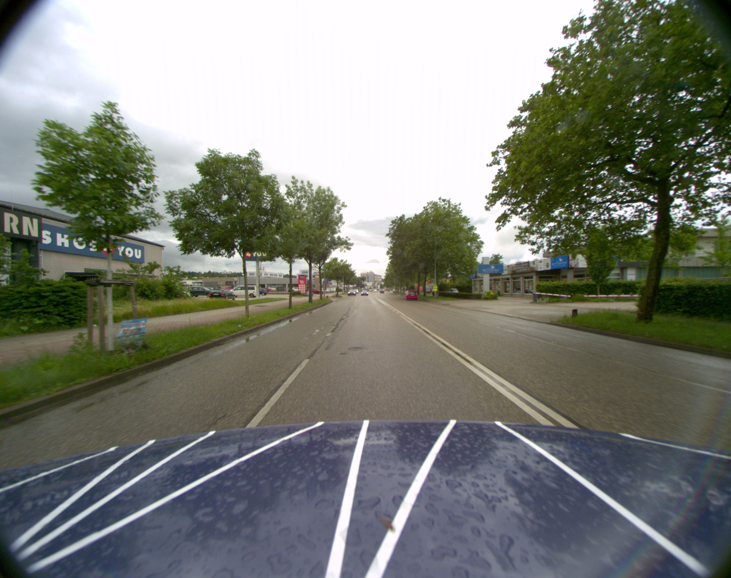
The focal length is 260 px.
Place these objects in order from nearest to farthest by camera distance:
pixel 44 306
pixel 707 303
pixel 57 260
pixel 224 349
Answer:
1. pixel 224 349
2. pixel 44 306
3. pixel 707 303
4. pixel 57 260

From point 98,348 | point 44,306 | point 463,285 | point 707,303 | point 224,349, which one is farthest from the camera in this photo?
point 463,285

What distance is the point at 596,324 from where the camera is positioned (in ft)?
33.6

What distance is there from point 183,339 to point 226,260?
4090 millimetres

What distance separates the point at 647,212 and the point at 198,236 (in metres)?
18.5

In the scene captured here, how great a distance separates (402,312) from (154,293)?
18246 millimetres

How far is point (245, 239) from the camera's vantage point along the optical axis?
1072cm

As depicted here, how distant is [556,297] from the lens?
23861 millimetres

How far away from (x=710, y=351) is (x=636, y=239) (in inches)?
247

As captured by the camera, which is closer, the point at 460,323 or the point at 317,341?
the point at 317,341

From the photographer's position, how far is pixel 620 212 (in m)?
12.4

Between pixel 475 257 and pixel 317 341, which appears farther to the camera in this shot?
pixel 475 257

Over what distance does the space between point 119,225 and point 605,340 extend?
14.1 meters

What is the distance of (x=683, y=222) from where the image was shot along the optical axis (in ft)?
38.0

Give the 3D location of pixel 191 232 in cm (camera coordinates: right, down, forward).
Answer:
(-668, -225, 977)

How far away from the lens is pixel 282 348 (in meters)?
7.64

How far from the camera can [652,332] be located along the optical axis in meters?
8.47

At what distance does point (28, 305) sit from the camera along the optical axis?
29.6 ft

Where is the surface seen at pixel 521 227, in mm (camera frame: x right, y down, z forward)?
(9021, -3726, 14983)

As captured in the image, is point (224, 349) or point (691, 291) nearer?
point (224, 349)

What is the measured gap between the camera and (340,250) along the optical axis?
108 feet

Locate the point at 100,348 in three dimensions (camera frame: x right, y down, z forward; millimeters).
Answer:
(-6181, 1299, 5946)

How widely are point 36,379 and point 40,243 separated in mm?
21474
